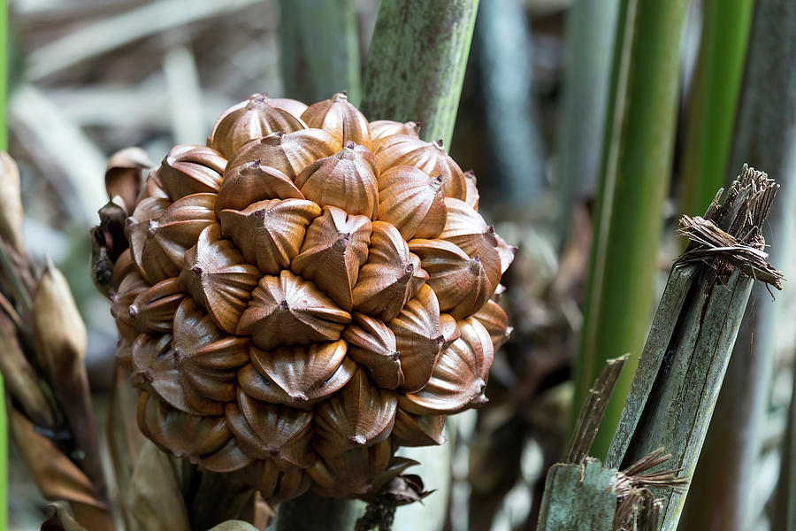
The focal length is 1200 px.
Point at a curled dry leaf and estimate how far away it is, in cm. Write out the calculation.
Pixel: (65, 362)
Edges: (46, 265), (101, 488)
Apparent size = √((101 − 46)² + (488 − 265)²) = 230 px
Physical size ≈ 17.2 cm
Distance from the camera = focal length × physical size ÷ apparent size = 1200 × 17.2 ÷ 230 = 89.7 cm
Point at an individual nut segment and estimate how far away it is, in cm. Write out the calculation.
Pixel: (297, 373)
Edges: (238, 380), (355, 365)
Apparent size = √((355 − 238)² + (380 − 365)²) = 118 px
Physical size ≈ 7.2 cm
Distance from the camera = focal length × physical size ÷ apparent size = 1200 × 7.2 ÷ 118 = 73.2 cm
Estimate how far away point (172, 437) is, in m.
0.760
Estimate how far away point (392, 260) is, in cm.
73.7
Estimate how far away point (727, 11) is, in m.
0.967
